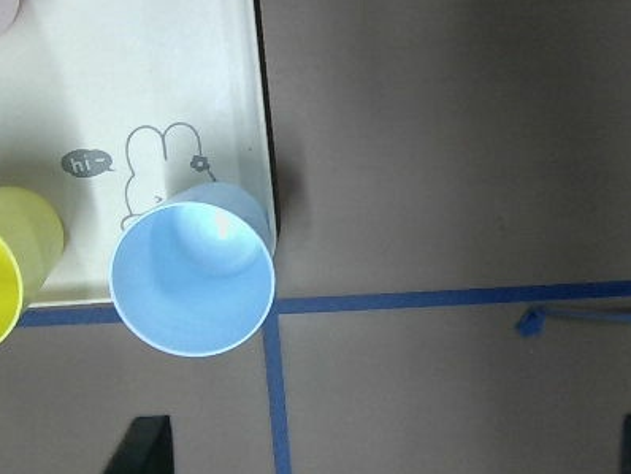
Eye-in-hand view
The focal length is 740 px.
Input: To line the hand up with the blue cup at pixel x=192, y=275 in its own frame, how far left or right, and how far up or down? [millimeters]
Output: left: 101 mm, down: 33 mm
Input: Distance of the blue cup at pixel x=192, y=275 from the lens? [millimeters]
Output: 415 mm
